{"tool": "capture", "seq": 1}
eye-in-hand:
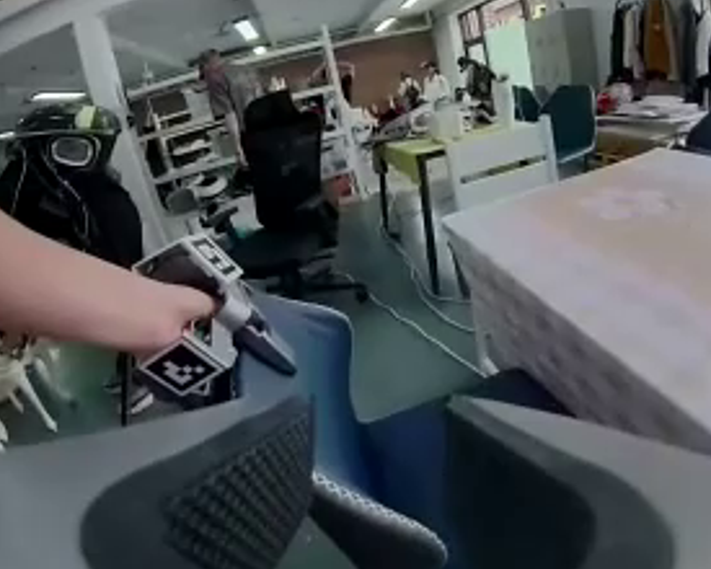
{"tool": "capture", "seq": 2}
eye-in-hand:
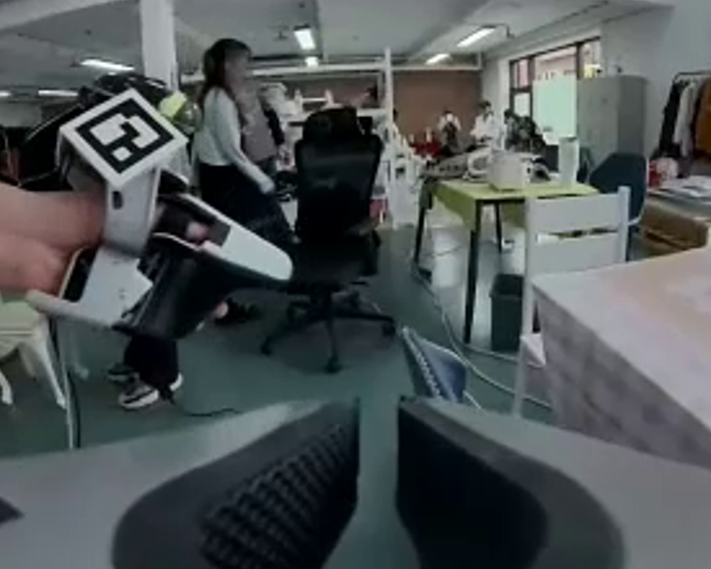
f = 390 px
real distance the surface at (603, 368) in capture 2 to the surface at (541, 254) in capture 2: 56 centimetres.
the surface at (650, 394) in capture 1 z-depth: 32 centimetres.
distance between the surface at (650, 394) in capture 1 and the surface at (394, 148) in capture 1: 171 centimetres.
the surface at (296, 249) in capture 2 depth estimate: 198 centimetres.
